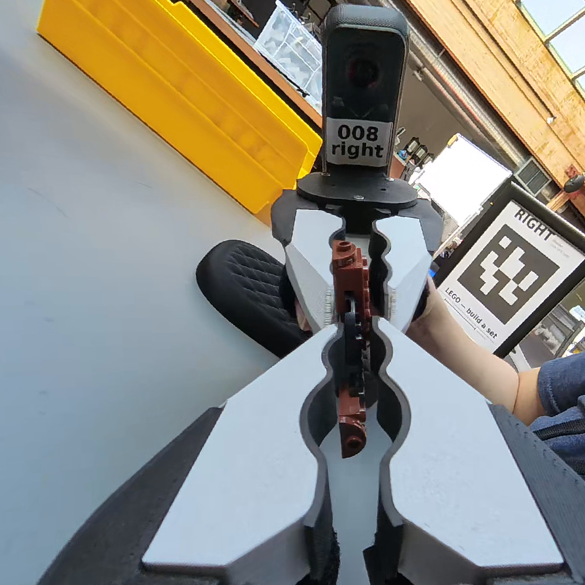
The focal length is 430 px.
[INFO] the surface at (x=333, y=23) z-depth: 23.3 centimeters.
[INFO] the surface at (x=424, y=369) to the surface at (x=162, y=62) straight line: 49.5 centimeters.
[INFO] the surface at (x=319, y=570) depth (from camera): 7.0 centimeters.
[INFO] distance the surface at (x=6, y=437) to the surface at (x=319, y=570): 14.0 centimeters.
